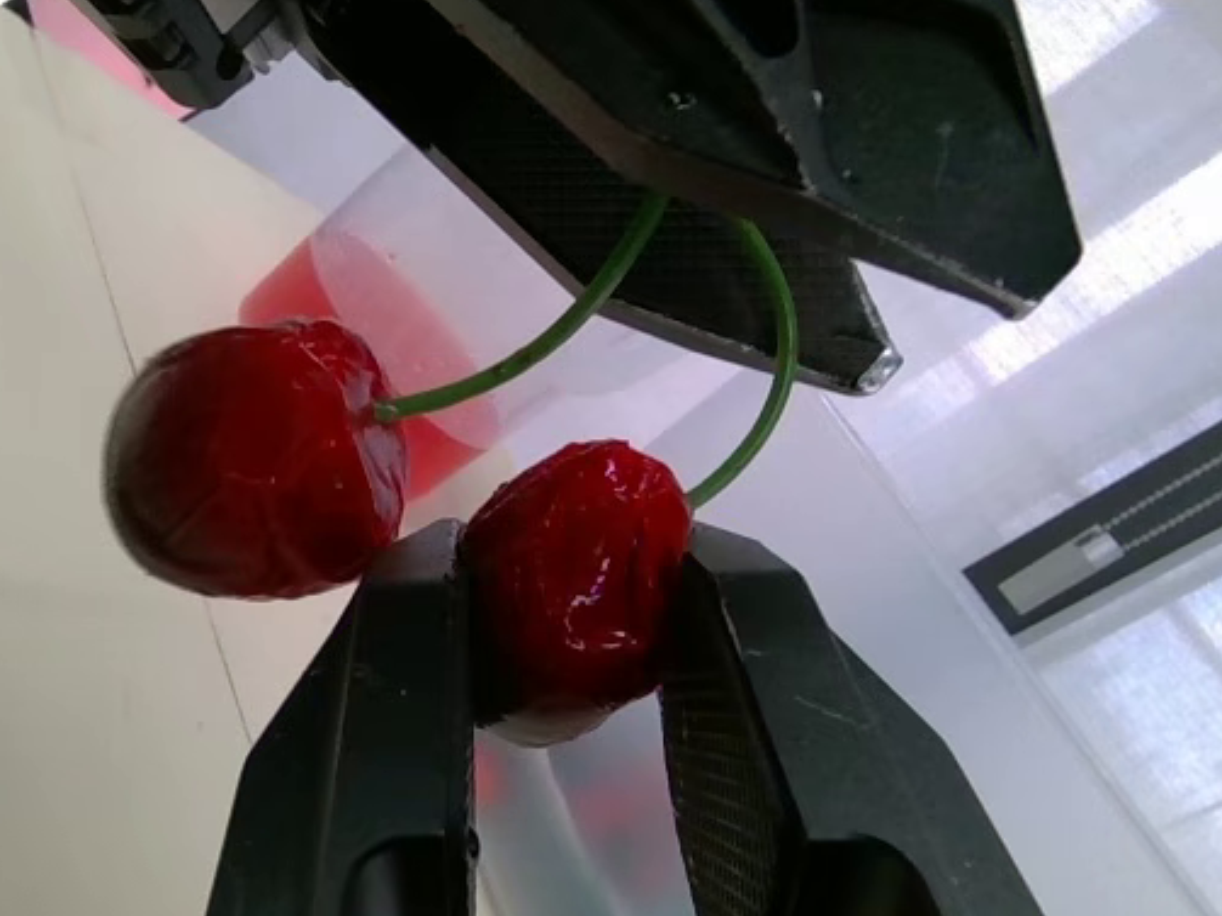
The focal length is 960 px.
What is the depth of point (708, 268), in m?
0.098
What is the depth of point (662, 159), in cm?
6.7
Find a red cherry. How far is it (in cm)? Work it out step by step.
Pixel: (256, 475)
Edges: (105, 459), (404, 459)
Apparent size = 404 − 105 = 299 px
True size ≈ 2.8 cm
Distance = focal length × true size ÷ apparent size = 960 × 2.8 ÷ 299 = 9.0 cm
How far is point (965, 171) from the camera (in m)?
0.065
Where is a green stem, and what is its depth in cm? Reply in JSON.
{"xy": [645, 224], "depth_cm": 9.4}
